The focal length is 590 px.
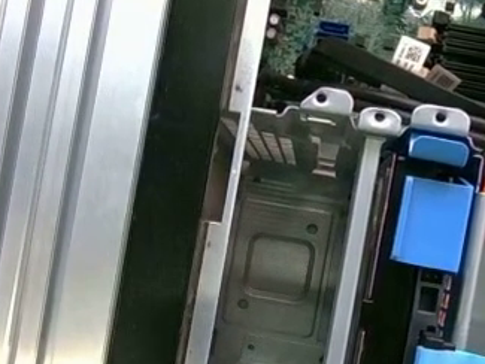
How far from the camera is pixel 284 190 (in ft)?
1.094

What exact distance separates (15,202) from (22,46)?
0.296ft

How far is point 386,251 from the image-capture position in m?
0.177

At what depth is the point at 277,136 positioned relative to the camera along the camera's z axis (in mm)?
224

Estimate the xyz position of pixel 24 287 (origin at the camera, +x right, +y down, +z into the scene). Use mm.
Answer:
(-126, 62, 349)

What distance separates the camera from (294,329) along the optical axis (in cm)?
32.7

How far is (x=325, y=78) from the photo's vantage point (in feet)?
0.936

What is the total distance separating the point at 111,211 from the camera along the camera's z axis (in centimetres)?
34.7

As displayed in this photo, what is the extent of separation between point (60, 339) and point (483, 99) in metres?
0.272

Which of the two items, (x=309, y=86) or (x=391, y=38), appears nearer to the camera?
(x=309, y=86)

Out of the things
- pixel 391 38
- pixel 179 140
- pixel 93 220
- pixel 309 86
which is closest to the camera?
pixel 179 140

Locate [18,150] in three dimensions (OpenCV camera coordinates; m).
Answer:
(-0.129, -0.018, 0.355)

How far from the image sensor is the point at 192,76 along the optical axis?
16.7 cm

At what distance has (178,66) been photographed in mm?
167

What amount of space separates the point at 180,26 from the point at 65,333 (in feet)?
0.775

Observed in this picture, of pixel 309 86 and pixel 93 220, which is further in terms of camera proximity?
pixel 93 220

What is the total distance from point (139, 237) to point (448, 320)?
0.098 metres

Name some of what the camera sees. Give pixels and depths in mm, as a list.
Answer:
- disk (426, 228): 171 mm
- metal drive cage (276, 260): 331 mm
